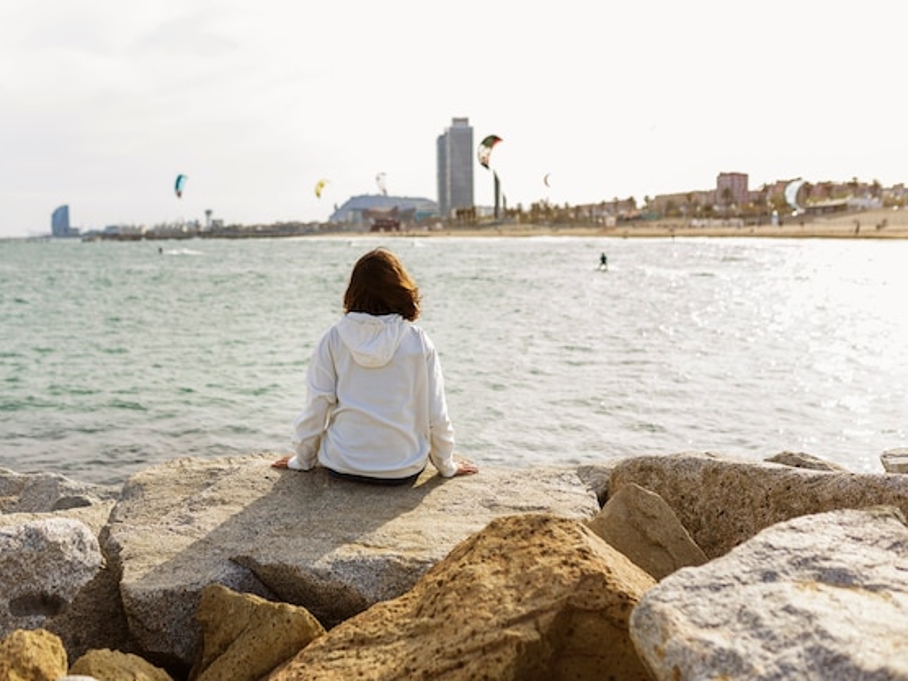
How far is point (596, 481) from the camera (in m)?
4.668
